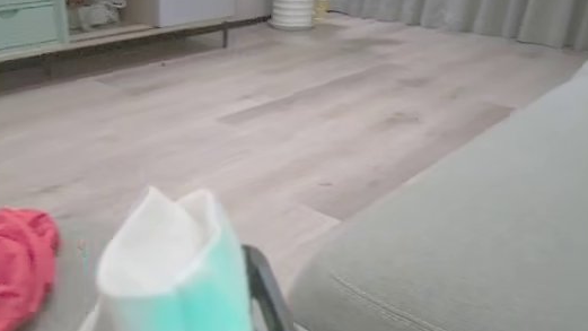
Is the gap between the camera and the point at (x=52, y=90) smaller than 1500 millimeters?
No.
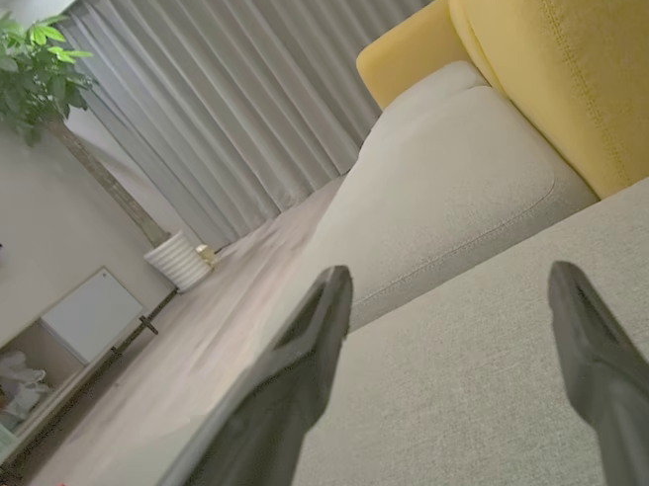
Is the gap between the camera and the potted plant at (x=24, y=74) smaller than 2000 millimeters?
No.
